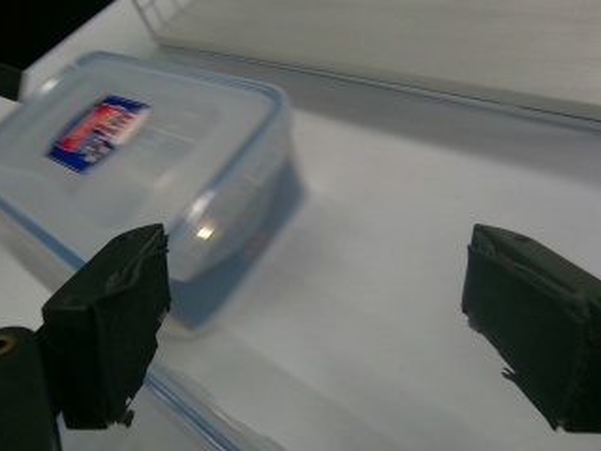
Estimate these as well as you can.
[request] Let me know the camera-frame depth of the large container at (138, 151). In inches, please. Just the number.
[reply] 8
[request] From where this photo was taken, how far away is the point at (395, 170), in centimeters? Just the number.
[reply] 24
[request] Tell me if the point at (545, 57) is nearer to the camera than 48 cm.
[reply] Yes
